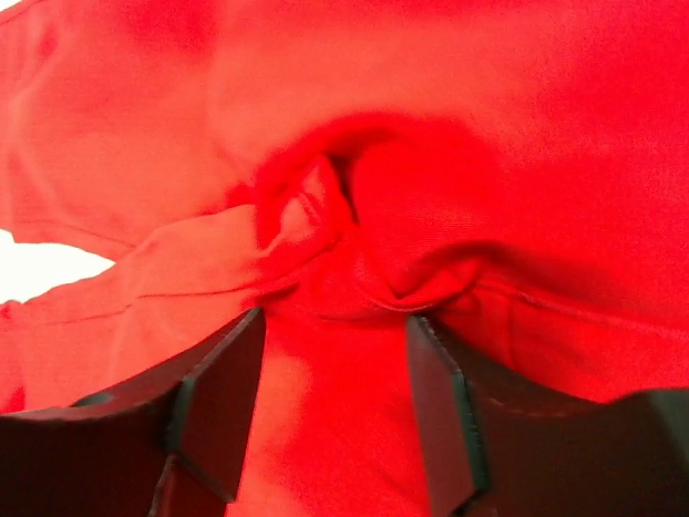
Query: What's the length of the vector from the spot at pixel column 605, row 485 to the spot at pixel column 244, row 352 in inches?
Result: 3.8
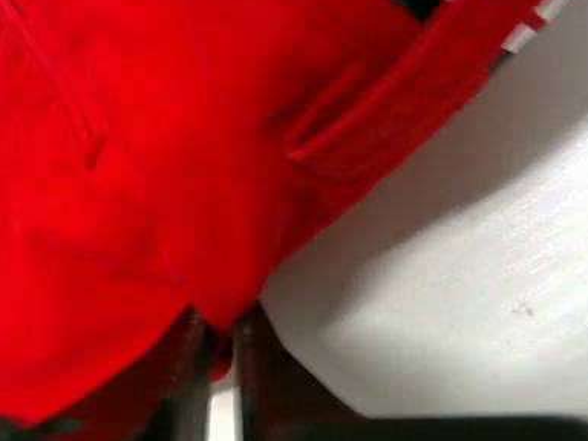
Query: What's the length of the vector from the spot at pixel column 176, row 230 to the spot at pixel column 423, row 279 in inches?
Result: 2.2
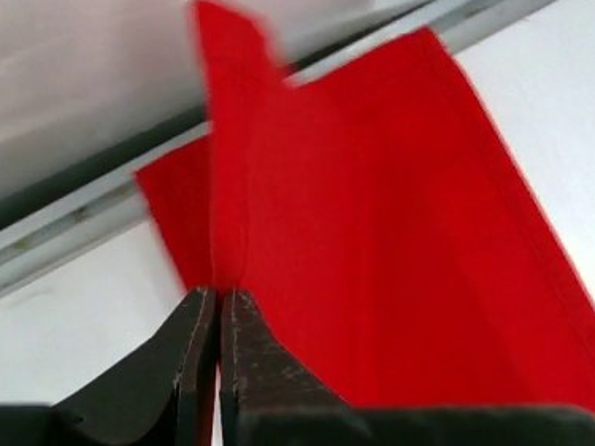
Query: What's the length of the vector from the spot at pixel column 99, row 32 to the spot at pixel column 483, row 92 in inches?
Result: 7.8
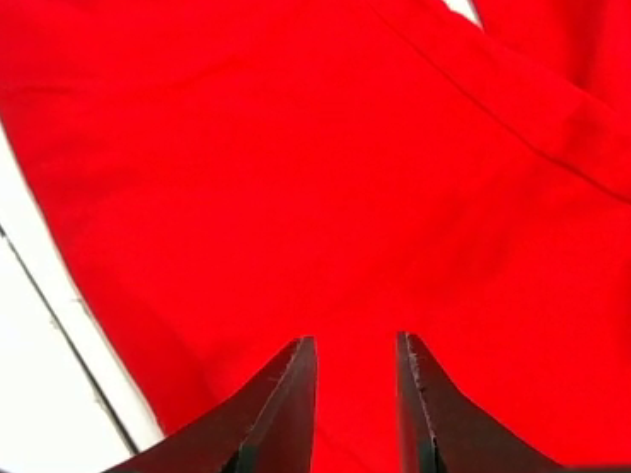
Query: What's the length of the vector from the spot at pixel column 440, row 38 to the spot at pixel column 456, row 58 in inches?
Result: 0.5
